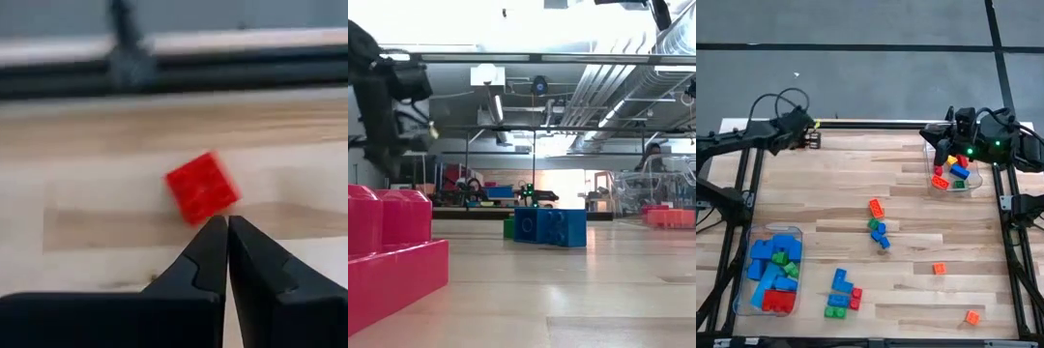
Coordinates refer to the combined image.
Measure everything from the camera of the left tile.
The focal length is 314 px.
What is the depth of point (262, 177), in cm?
18.6
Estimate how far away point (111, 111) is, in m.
0.19
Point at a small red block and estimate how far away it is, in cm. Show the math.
Position in the image: (202, 187)
Edges: (176, 203), (226, 174)
Span in the image = √((226 − 176)² + (203 − 174)²) = 58 px
Real span ≈ 3.2 cm
Depth = focal length × real span ÷ span in the image = 314 × 3.2 ÷ 58 = 17.3 cm
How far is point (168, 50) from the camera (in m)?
0.19
